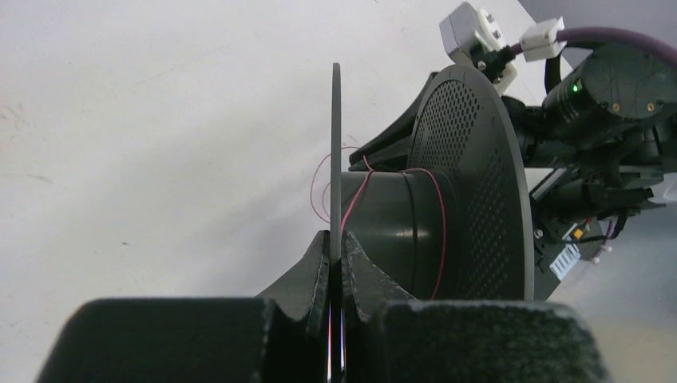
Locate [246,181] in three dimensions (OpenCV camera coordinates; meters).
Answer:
(-0.126, -0.018, 0.452)

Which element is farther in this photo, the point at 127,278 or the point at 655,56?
the point at 127,278

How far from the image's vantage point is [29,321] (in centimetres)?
35.4

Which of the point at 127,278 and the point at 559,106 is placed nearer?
the point at 559,106

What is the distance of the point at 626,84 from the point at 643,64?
0.018 meters

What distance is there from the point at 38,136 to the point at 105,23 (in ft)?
0.567

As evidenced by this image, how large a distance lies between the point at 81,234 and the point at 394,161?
357 mm

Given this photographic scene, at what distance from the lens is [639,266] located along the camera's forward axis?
1.919ft

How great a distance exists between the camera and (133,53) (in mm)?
454

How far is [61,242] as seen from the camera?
379mm

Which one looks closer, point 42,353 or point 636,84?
point 636,84

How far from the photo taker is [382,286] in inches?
3.34

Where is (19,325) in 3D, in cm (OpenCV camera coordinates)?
(-33.2, 13.4, 35.1)

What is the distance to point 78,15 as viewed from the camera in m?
0.447

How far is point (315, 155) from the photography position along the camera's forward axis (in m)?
0.487

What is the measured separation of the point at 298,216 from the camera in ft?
1.503

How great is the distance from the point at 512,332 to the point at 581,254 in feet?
2.145
